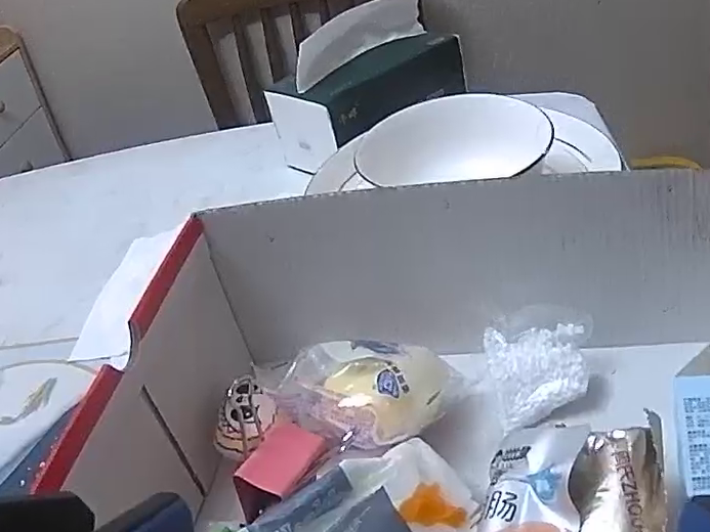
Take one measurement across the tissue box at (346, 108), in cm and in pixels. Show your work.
True size ≈ 16.3 cm
Edge pixels: (278, 134), (462, 66)
Size in pixels = √((462 - 278)² + (134 - 66)²) = 196 px
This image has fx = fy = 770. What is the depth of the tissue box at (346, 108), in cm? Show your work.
Distance from the camera = focal length · true size / size in pixels = 770 · 16.3 / 196 = 64.0 cm
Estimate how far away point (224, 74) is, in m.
1.310
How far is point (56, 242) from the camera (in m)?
0.618
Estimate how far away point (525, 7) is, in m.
1.239
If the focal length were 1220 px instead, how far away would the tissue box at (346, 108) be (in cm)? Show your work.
Distance from the camera = focal length · true size / size in pixels = 1220 · 16.3 / 196 = 101.5 cm
